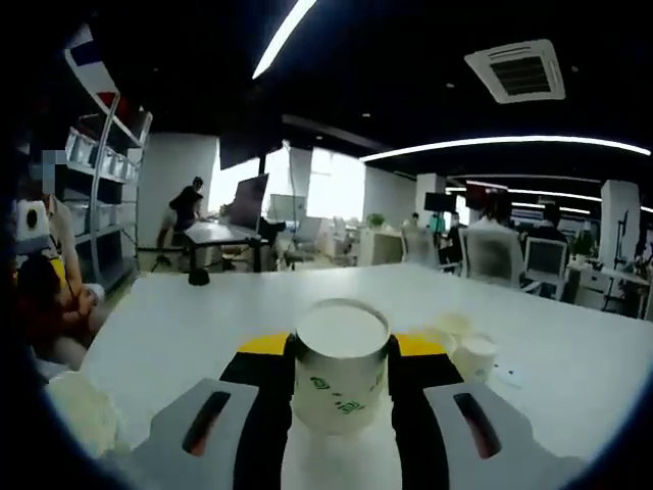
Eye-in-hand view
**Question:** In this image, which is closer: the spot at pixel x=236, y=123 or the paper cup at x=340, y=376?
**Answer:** The paper cup at x=340, y=376.

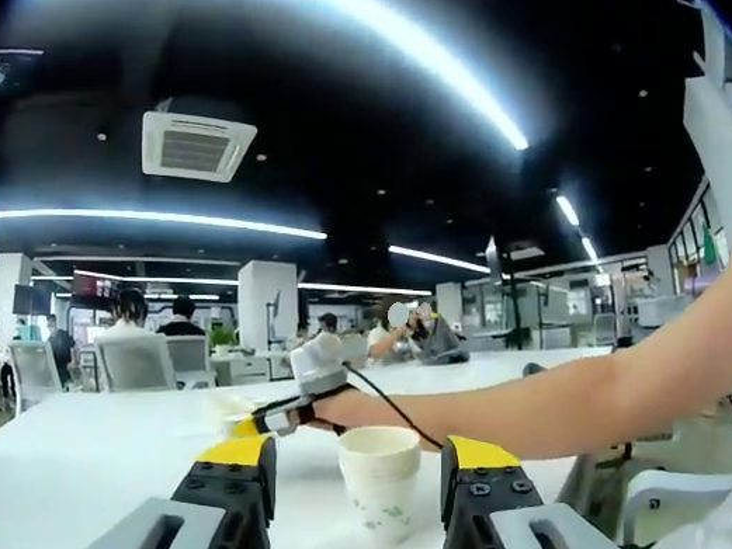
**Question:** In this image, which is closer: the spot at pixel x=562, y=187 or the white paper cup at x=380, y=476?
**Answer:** The white paper cup at x=380, y=476.

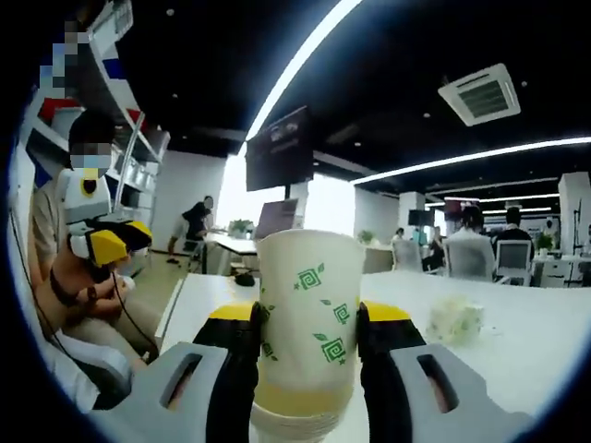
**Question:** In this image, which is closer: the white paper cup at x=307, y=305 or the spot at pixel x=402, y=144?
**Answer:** The white paper cup at x=307, y=305.

